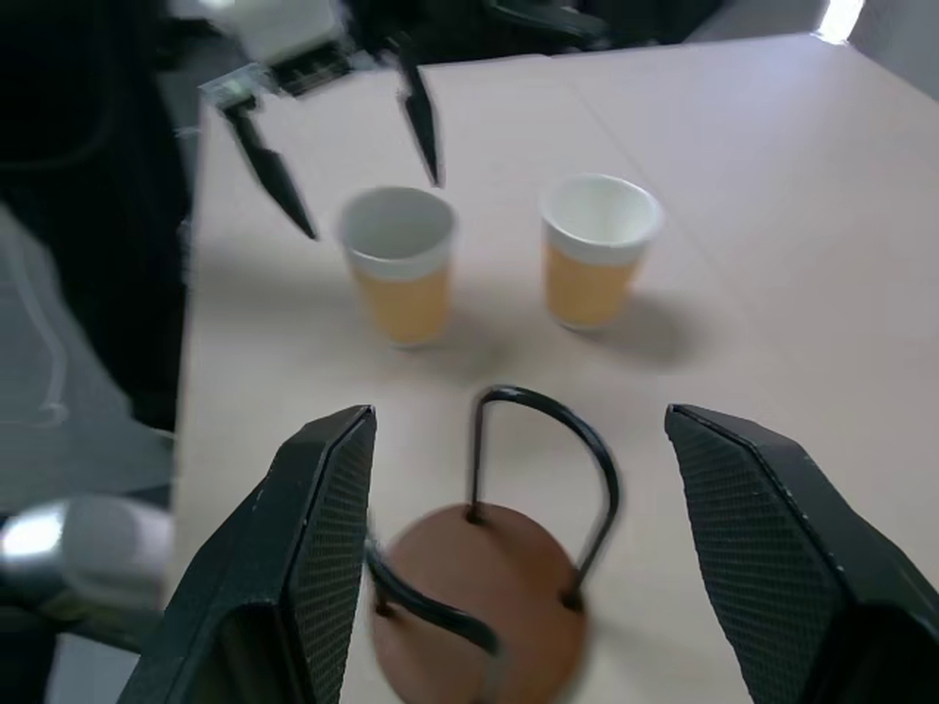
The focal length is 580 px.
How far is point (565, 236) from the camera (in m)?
0.345
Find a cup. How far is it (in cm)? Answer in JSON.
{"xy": [602, 219], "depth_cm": 37.9}
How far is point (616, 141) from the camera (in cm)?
54.9
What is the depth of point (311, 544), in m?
0.066
